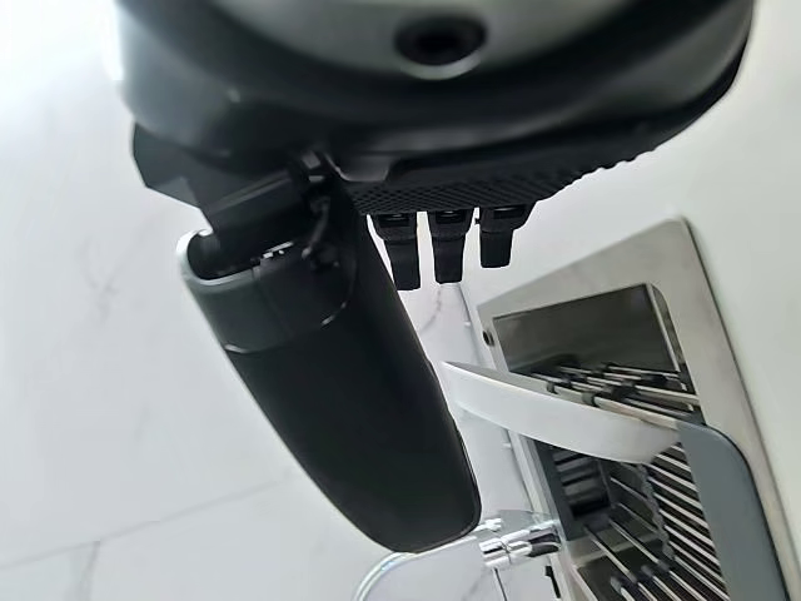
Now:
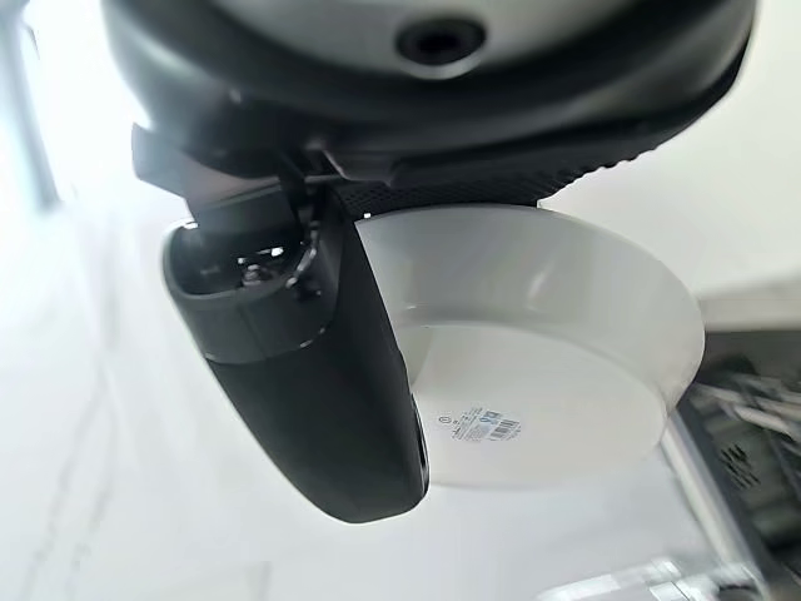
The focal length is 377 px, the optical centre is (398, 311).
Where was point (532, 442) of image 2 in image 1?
hidden
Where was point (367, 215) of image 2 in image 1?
hidden
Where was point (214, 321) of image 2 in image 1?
on the gripper
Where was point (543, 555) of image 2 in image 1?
hidden
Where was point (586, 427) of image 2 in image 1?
hidden
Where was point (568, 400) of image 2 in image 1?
hidden
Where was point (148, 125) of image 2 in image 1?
on the gripper
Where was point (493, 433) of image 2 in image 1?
hidden
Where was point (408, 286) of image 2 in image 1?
hidden
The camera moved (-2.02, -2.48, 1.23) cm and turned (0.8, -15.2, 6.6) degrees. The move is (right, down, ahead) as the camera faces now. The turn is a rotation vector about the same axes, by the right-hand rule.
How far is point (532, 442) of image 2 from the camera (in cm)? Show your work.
In image 1: hidden, so can't triangulate
Depth by eye ~ 15.2 cm
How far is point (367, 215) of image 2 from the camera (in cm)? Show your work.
In image 1: hidden, so can't triangulate
Depth by eye ~ 11.7 cm
